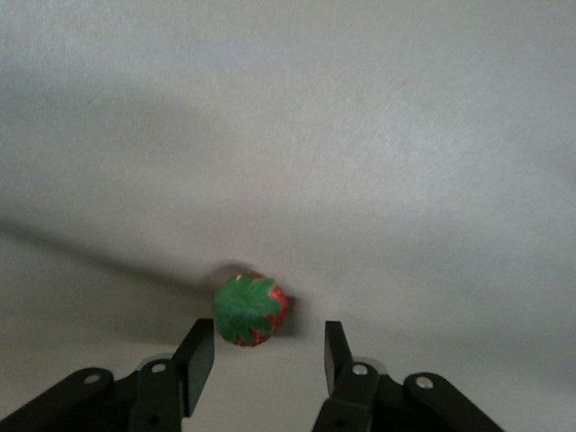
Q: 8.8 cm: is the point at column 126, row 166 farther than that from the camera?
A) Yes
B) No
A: A) Yes
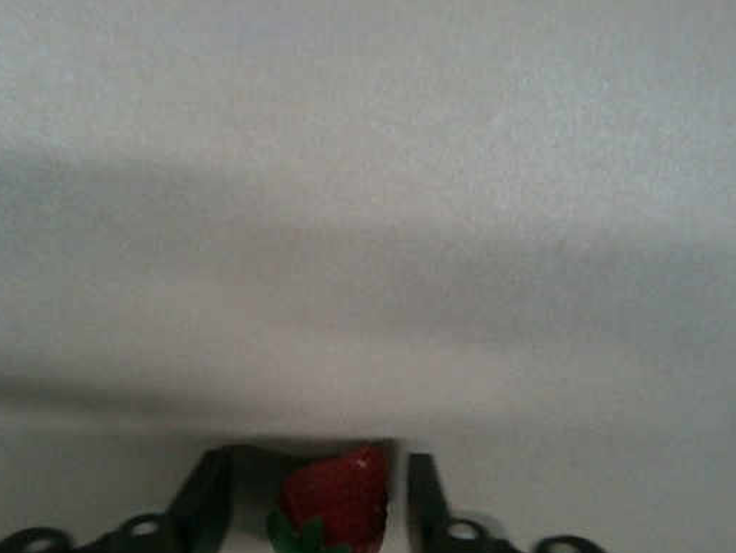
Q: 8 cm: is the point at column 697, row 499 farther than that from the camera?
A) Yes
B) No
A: A) Yes
